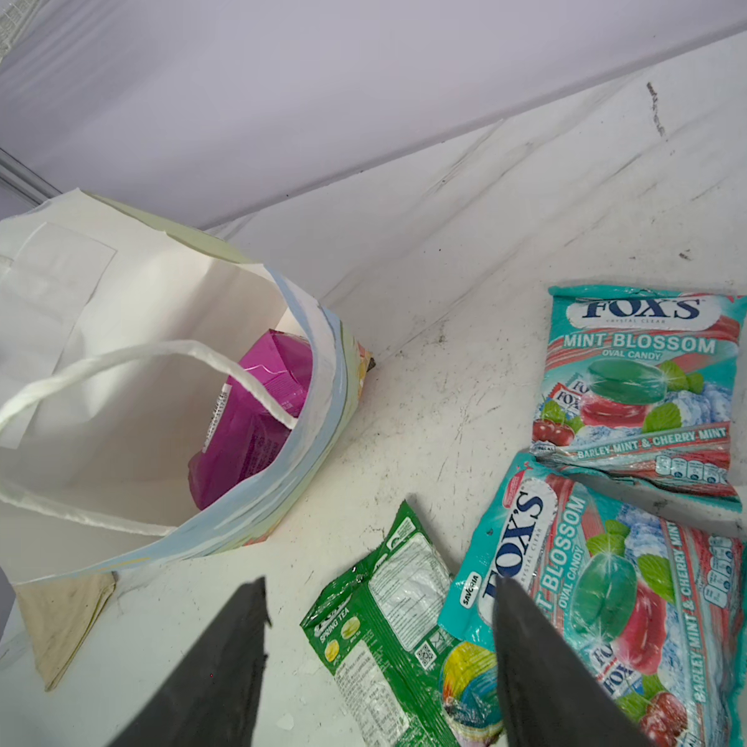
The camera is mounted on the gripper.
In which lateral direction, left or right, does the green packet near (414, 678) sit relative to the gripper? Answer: Right.
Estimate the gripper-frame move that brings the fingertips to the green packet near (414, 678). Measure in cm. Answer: Right by 3 cm, down by 23 cm, forward by 11 cm.
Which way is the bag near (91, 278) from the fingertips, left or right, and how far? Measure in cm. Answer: Left by 18 cm.
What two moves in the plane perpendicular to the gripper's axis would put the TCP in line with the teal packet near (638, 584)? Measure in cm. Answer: Right by 16 cm, down by 14 cm.
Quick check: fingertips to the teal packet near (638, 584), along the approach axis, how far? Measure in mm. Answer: 112 mm.
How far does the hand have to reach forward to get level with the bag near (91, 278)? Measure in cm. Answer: 19 cm.
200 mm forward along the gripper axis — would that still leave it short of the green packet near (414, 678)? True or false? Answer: False.
